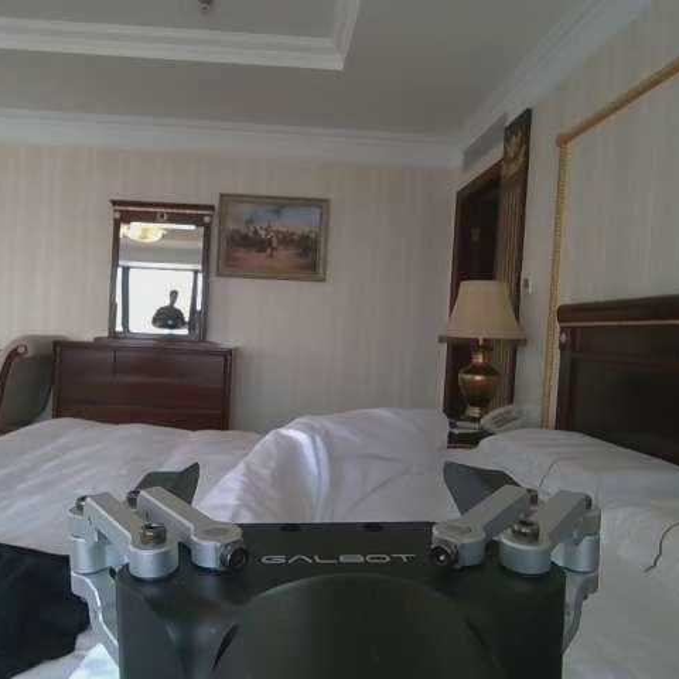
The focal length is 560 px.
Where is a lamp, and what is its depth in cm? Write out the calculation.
Position in the image: (481, 317)
Edge pixels: (465, 282), (497, 386)
Size in pixels = sqrt((497 - 465)**2 + (386 - 282)**2) = 109 px
Actual size ~ 55.2 cm
Depth = focal length * actual size / size in pixels = 560 * 55.2 / 109 = 283.6 cm
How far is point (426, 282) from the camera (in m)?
4.14
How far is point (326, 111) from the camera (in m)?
3.73
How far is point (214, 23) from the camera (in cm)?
291.7
